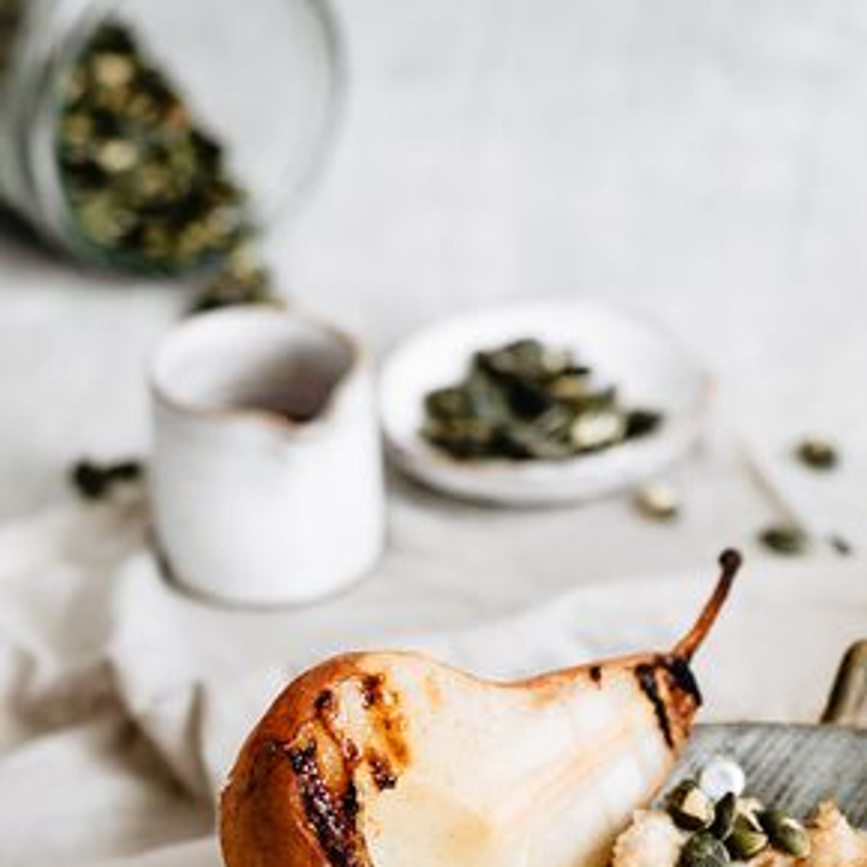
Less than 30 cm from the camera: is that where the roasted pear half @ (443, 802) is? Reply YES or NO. NO
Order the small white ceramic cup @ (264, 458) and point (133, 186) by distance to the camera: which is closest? small white ceramic cup @ (264, 458)
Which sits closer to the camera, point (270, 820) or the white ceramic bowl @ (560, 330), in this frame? point (270, 820)
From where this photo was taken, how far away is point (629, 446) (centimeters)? 96.9
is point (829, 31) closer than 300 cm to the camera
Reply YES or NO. YES
